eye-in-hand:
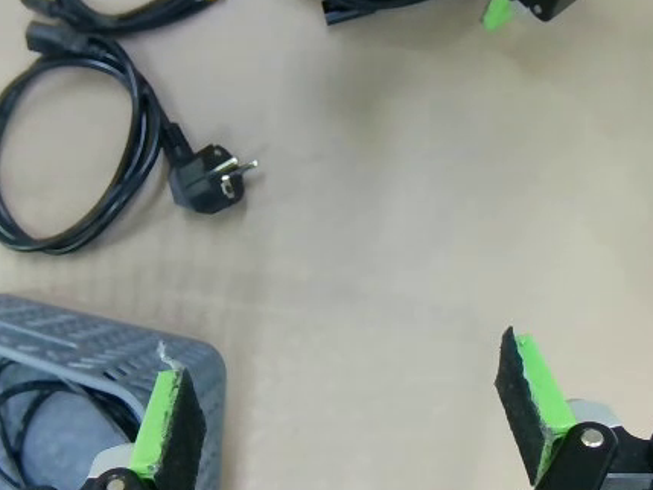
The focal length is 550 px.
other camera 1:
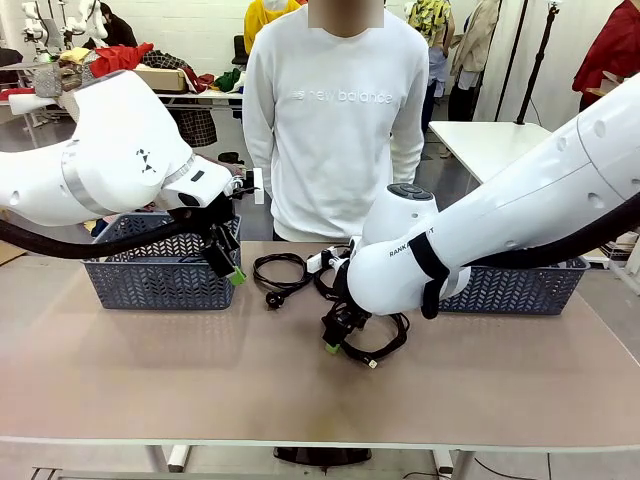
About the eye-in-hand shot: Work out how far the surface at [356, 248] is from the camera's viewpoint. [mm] about 325 mm
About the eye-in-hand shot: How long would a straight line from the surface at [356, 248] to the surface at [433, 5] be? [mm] about 157 mm
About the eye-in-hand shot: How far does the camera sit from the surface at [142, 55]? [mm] about 340 mm
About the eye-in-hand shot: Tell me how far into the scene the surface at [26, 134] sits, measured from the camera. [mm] about 355 mm
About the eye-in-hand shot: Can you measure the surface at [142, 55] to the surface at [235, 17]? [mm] about 68 mm
